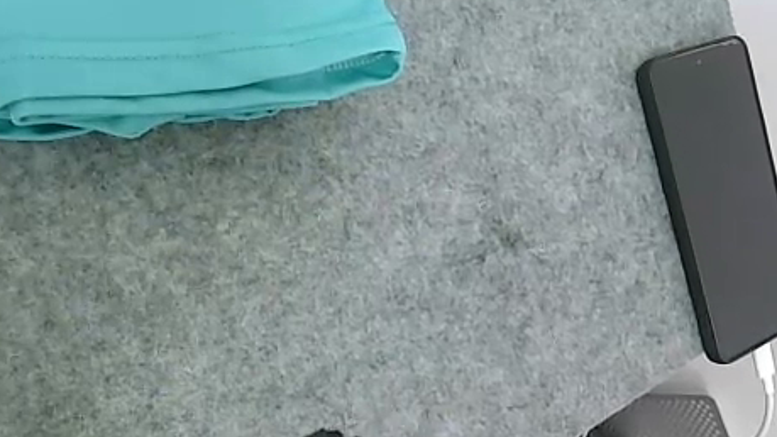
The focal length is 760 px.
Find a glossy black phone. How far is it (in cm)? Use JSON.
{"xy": [721, 197], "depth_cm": 41.2}
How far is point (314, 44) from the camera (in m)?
0.265
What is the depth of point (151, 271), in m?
0.270
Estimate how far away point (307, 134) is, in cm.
30.0
